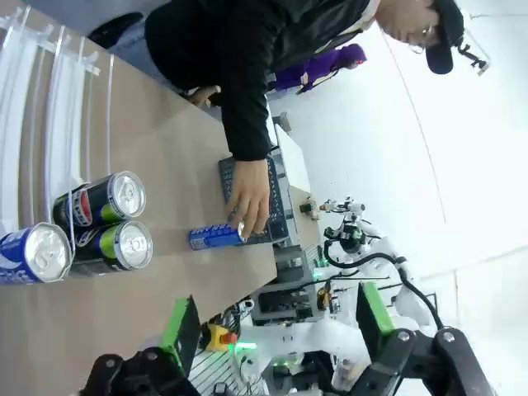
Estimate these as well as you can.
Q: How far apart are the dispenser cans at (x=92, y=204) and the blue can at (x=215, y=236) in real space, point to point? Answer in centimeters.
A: 36.8 centimeters
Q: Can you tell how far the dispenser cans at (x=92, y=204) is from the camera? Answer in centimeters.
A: 30.8 centimeters
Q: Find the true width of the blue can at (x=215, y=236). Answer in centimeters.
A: 5.1 centimeters
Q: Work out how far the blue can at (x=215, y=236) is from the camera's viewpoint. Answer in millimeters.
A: 657 millimeters
